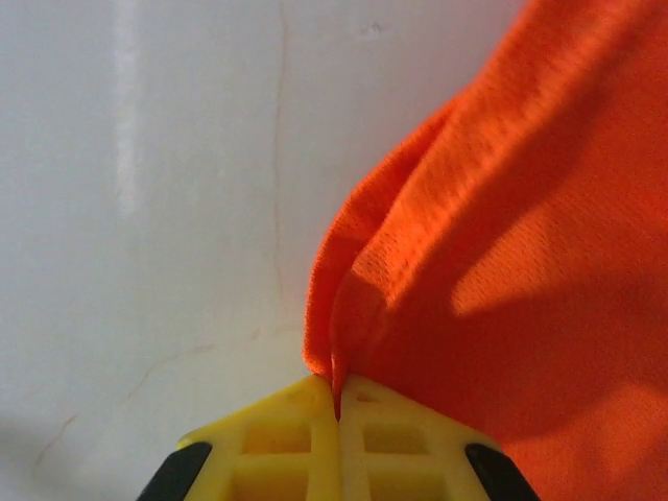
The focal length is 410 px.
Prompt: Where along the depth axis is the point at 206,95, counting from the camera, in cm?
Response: 7.3 centimetres

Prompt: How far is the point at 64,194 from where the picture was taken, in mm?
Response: 80 millimetres

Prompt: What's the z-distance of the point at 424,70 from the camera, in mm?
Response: 73 millimetres

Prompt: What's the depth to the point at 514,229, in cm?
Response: 8.4 centimetres

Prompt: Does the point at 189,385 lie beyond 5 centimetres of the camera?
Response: yes

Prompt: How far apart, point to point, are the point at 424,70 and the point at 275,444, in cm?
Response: 7.2 centimetres

